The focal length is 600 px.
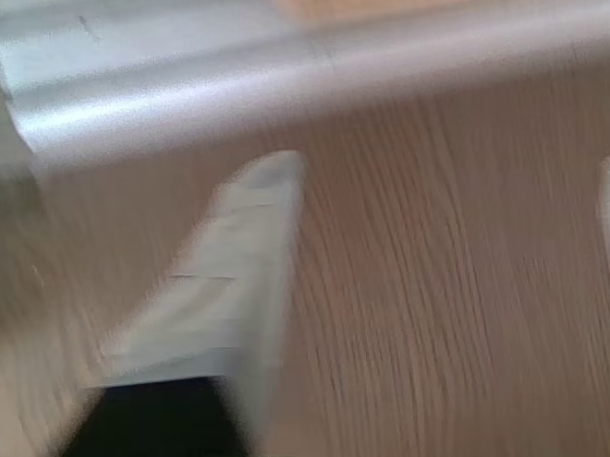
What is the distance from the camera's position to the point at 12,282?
0.455 meters

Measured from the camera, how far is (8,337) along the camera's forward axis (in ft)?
1.510

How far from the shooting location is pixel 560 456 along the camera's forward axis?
1.444ft

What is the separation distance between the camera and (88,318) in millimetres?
455

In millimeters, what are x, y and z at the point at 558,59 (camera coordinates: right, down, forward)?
(182, -121, 404)

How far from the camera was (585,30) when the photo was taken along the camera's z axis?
337 millimetres

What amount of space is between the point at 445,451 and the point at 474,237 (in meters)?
0.163

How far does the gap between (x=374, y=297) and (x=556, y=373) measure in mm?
149

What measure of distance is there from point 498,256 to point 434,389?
110 mm

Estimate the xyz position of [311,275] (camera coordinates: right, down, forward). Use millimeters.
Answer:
(7, 33, 436)

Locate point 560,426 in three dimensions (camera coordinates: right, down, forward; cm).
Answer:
(19.4, 15.0, 43.7)

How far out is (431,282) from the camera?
43.3 cm

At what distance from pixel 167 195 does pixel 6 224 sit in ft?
0.365

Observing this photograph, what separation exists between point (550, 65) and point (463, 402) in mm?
257

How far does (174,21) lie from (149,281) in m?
0.186

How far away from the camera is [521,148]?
41.5 cm

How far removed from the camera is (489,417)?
0.441 metres

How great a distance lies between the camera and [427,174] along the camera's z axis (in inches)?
16.67
